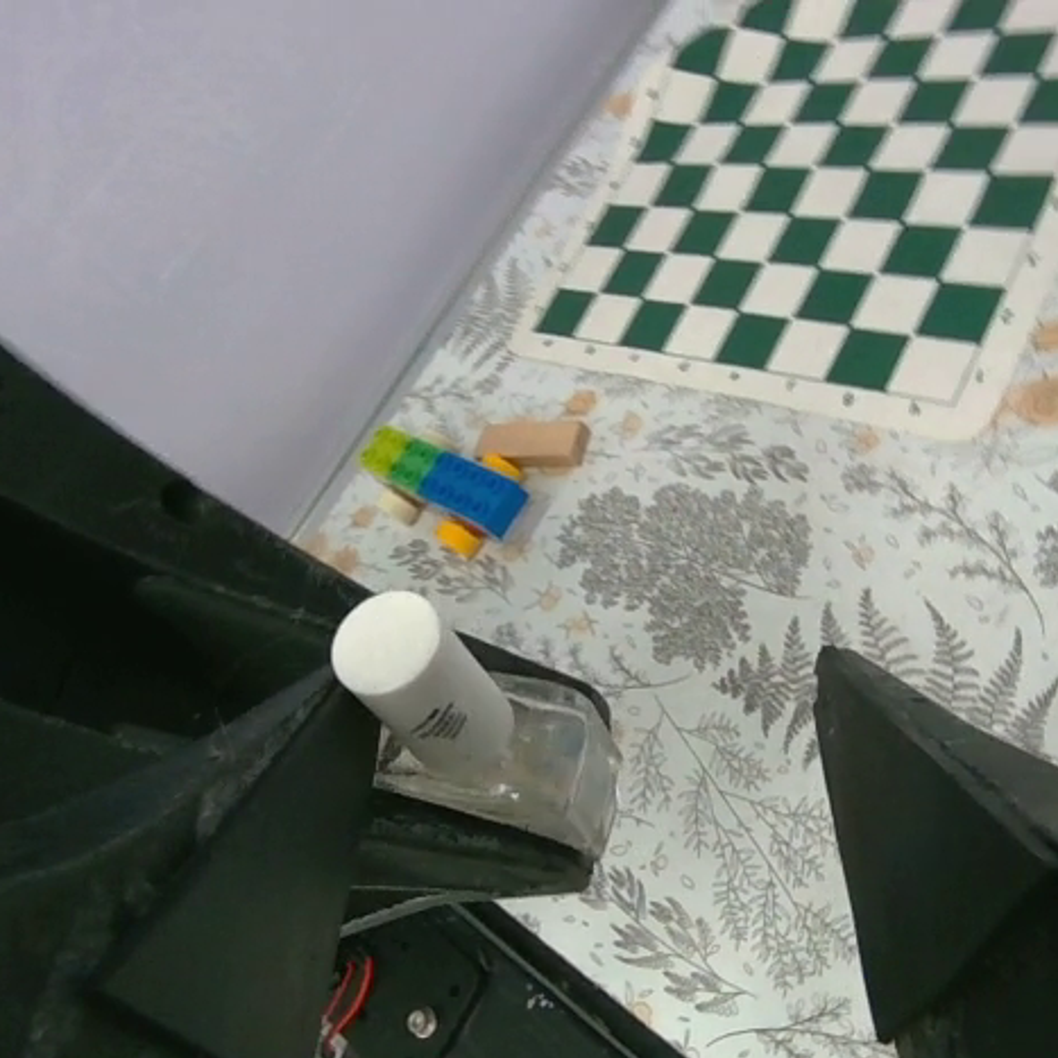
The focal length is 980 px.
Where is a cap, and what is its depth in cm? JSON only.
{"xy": [413, 662], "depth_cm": 12.5}
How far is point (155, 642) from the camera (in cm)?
17.3
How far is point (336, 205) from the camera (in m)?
0.722
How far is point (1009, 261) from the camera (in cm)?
51.5
